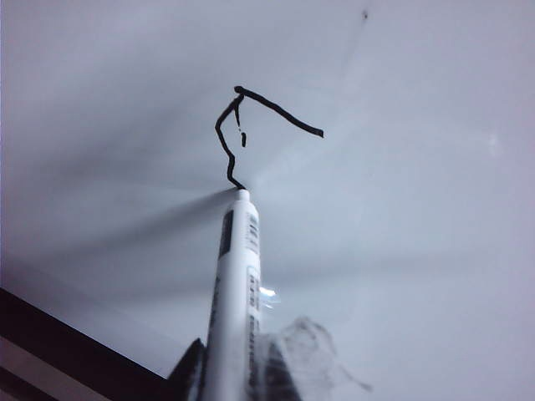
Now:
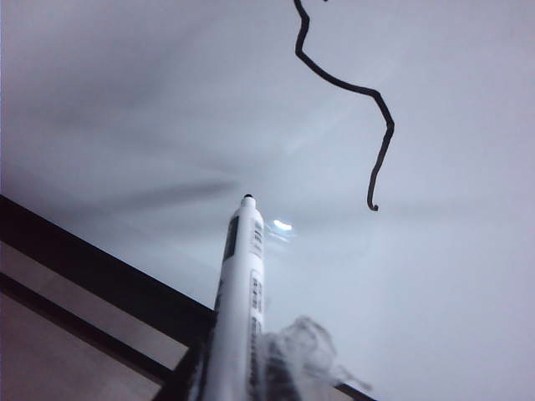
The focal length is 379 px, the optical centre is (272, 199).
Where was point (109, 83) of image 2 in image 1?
[82, 192]
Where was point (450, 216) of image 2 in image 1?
[362, 297]
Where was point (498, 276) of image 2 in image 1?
[409, 345]
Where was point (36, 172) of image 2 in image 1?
[14, 260]
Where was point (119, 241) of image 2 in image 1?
[90, 321]
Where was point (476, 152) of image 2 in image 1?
[368, 249]
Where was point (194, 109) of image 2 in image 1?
[153, 212]
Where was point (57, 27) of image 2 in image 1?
[40, 149]
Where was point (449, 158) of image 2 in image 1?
[350, 253]
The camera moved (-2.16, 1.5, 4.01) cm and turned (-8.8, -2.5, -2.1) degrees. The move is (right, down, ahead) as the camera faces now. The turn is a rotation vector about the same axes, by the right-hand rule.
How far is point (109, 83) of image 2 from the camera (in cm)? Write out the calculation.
Same point in image 1: (82, 192)
Lens distortion: small
Corrected for the turn = (82, 192) rotated by (8.8, 2.5, 2.1) degrees = (101, 127)
Shift in y = 127 - 83 = 44 px
Pixels from centre = 127 - 199 = -72 px
Depth = (focal length × move down - pixels from centre × move ahead) / shift = (379 × 1.5 - (-72) × 4.01) / 44 = (568.5 - (-288.72)) / 44 = 857.22 / 44 = 19.5 cm
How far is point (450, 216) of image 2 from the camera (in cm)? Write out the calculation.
Same point in image 1: (362, 297)
Lens distortion: small
Corrected for the turn = (362, 297) rotated by (8.8, 2.5, 2.1) degrees = (374, 241)
Shift in x = 374 - 450 = -76 px
Pixels from centre = 374 - 272 = 102 px
Depth = (focal length × move right - pixels from centre × move ahead) / shift = (379 × (-2.16) - 102 × 4.01) / (-76) = (-818.64 - 409.02) / (-76) = -1227.66 / (-76) = 16.2 cm
